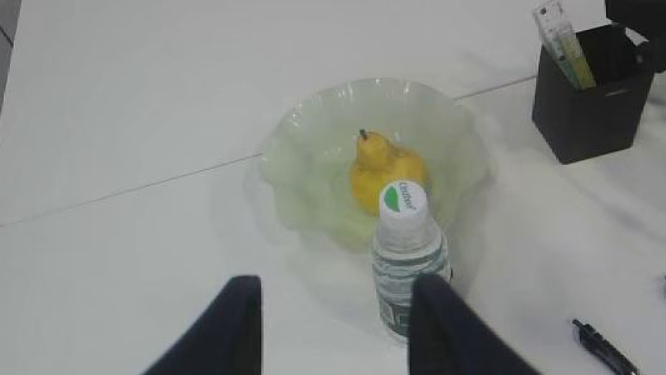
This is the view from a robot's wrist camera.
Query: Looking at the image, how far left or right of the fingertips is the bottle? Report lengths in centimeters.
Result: right: 5.4
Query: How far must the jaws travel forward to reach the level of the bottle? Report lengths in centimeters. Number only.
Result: 26.2
